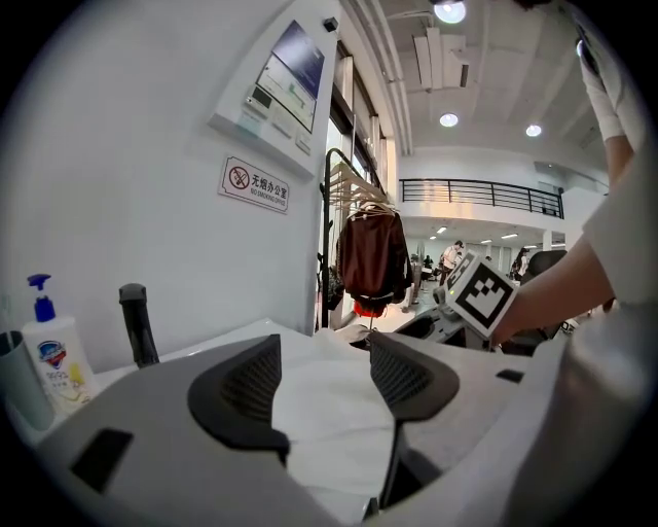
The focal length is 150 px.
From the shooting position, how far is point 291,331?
428mm

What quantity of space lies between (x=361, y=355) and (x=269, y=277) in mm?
355

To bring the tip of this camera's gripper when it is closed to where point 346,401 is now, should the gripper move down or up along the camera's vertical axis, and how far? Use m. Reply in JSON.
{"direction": "down", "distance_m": 0.185}

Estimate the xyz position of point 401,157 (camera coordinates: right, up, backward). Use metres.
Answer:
(2.628, 3.543, -4.484)

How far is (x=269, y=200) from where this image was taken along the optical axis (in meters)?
0.470

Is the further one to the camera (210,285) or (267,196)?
(267,196)

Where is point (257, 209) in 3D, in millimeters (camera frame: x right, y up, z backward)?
(-204, 153, -433)

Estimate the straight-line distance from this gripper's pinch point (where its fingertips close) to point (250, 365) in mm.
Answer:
66

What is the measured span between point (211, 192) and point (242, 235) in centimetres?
13.6

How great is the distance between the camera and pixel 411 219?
4638 millimetres

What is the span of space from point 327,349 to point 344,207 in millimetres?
1023

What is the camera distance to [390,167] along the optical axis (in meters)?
3.713

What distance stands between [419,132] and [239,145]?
6065 mm

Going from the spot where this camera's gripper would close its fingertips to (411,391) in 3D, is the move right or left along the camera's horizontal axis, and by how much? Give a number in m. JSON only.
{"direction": "right", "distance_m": 0.030}

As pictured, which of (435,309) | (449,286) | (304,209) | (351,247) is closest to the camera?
(449,286)

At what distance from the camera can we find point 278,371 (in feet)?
0.268

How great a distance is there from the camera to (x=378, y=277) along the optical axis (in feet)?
3.749

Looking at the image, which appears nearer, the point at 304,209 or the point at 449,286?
the point at 449,286

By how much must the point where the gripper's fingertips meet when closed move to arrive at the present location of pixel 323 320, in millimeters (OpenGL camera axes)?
(-17, -204, -528)

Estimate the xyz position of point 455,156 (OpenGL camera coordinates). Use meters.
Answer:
(4.170, 3.309, -3.528)

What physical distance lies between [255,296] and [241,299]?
50mm

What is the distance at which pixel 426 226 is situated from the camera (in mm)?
4574

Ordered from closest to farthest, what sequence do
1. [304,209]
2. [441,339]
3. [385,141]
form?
[441,339], [304,209], [385,141]

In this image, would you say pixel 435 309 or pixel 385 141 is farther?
pixel 385 141

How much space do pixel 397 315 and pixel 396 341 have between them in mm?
2751

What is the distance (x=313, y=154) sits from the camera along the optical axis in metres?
0.561

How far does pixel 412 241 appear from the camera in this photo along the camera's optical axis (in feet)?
16.111
